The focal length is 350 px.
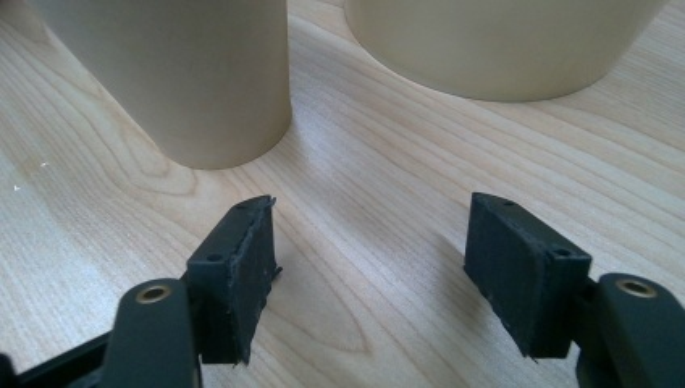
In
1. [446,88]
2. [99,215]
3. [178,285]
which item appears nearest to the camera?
[178,285]

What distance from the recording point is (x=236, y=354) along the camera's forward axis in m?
0.064

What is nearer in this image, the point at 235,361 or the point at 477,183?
the point at 235,361

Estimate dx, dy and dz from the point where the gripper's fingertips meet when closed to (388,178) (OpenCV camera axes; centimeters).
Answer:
(0.8, -1.2, 1.2)

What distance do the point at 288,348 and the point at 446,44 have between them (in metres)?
0.116

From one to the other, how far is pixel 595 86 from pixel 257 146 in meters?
0.142

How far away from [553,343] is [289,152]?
0.319 ft

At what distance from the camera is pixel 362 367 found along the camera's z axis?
93mm

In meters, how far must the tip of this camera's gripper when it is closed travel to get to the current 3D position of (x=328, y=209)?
0.014

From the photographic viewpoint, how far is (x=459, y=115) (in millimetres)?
139

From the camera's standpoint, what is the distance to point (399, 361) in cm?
9.4

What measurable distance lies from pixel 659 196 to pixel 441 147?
75 mm

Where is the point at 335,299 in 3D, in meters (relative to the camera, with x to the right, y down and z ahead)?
(-0.002, 0.031, 0.102)

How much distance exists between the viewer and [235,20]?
0.082 m

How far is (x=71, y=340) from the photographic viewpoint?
0.096 meters

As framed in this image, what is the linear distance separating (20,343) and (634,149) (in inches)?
8.19

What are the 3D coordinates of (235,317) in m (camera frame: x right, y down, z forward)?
(-0.019, 0.022, 0.063)

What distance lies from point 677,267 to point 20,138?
0.756ft

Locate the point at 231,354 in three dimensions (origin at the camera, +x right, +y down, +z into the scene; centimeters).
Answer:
(-2.0, 2.9, 6.3)

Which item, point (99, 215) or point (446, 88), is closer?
point (99, 215)

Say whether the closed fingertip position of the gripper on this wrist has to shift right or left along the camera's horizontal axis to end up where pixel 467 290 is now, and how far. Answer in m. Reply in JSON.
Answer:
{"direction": "right", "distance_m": 0.028}

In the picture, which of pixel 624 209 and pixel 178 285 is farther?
pixel 624 209

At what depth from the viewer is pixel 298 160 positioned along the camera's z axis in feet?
0.419

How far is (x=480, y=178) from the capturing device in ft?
0.406

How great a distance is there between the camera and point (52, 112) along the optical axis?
13.9 centimetres

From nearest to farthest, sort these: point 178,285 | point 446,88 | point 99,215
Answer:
1. point 178,285
2. point 99,215
3. point 446,88

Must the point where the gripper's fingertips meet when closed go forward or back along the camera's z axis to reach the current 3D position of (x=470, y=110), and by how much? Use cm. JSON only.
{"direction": "forward", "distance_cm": 2.8}
